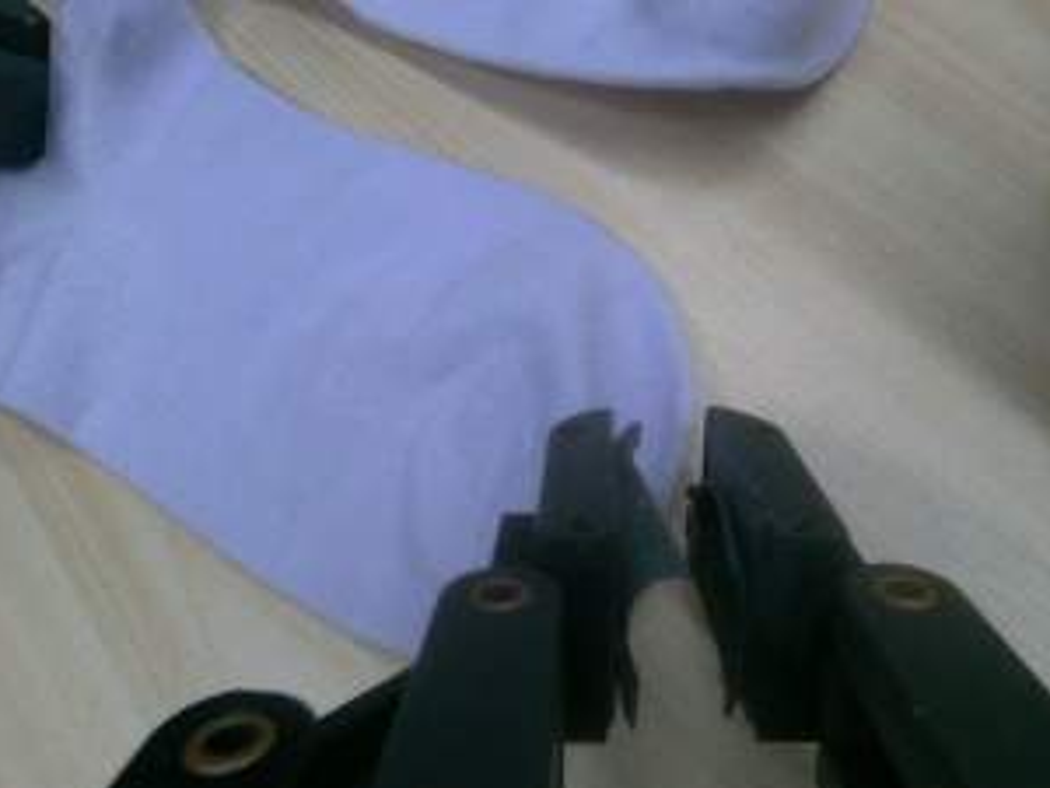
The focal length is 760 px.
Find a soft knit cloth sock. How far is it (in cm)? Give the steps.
Pixel: (299, 320)
Edge pixels: (192, 528), (409, 152)
Size in the image = √((409 − 192)² + (528 − 152)²) = 434 px
Physical size ≈ 8.3 cm
Distance from the camera = focal length × physical size / size in the image = 760 × 8.3 / 434 = 14.5 cm
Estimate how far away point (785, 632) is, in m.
0.07
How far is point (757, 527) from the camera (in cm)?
7.6
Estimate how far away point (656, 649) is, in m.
0.12
